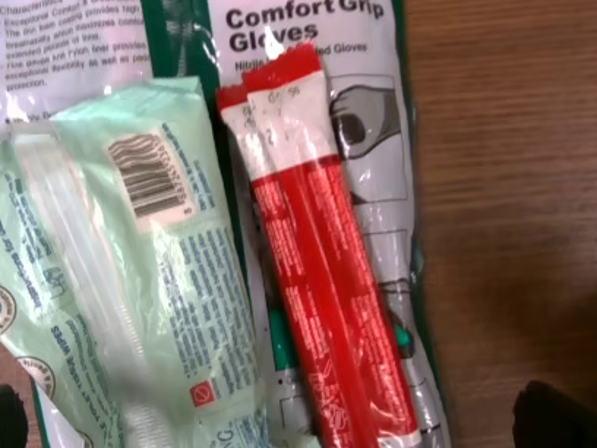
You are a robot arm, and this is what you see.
<question>Would pushing the package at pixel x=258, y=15 away from the green packet at pixel x=69, y=230 send it rightward in this image?</question>
<answer>Yes</answer>
<question>In a left-right flipped copy of this picture, which side would the barcode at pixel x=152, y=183 be on relative to the package, right or left?</question>
<answer>Right</answer>
<question>If you spun the picture half a turn, which of the package or the barcode would sit higher in the frame?</question>
<answer>The barcode</answer>
<question>Compared with the spot now at the image centre, does the barcode slip out of the picture earlier or later when the camera turns left?</question>
<answer>Later</answer>
